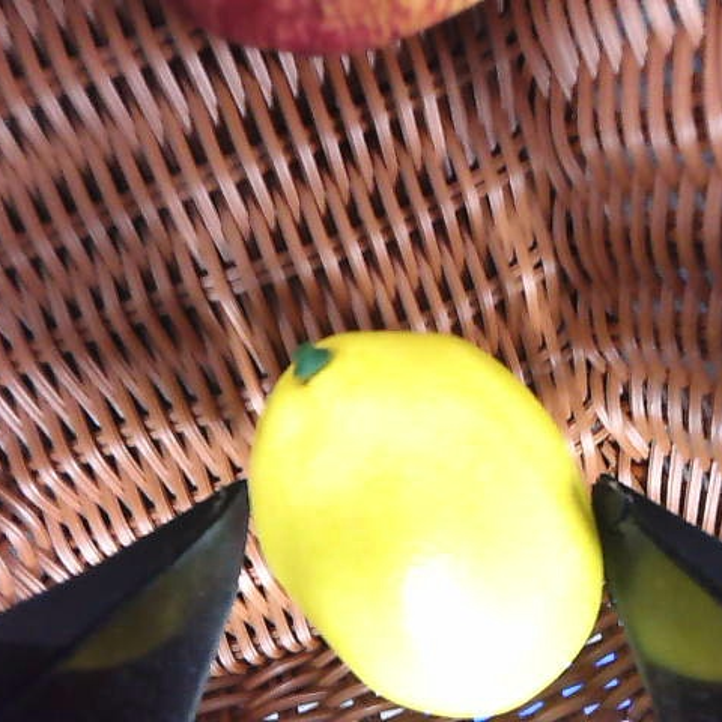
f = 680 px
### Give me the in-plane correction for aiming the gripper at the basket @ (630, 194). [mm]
40 right, 56 up

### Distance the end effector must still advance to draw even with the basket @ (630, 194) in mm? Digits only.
19

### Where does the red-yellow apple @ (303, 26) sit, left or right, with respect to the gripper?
left

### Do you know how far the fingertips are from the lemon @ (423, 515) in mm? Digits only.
25

